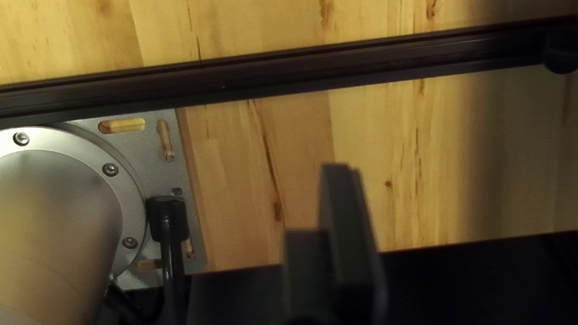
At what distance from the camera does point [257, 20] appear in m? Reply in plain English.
The camera sees point [257, 20] at a depth of 0.439 m.
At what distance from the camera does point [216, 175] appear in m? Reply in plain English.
The distance from the camera to point [216, 175] is 0.484 m.
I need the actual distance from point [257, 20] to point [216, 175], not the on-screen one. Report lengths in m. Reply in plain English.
distance from point [257, 20] to point [216, 175] is roughly 0.104 m
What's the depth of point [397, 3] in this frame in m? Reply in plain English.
In camera coordinates, point [397, 3] has a depth of 0.437 m.
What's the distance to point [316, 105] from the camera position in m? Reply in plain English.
The distance between the lens and point [316, 105] is 0.463 m.
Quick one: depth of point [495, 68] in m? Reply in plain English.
From the viewpoint of this photo, point [495, 68] is 0.448 m away.
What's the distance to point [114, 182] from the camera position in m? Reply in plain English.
In camera coordinates, point [114, 182] has a depth of 0.468 m.
